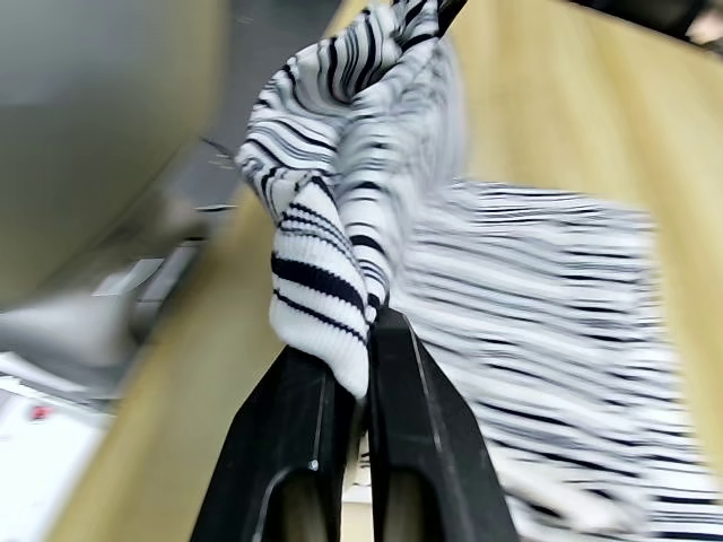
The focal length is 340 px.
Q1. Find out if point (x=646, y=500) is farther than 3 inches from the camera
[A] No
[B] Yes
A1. [B]

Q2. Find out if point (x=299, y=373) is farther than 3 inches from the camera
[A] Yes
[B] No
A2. [B]

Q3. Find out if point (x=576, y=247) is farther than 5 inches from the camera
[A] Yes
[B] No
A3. [A]

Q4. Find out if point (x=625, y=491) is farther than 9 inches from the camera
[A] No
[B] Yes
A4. [A]

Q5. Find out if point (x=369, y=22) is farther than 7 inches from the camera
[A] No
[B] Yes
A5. [A]

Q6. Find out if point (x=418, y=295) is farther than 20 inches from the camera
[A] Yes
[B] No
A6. [B]

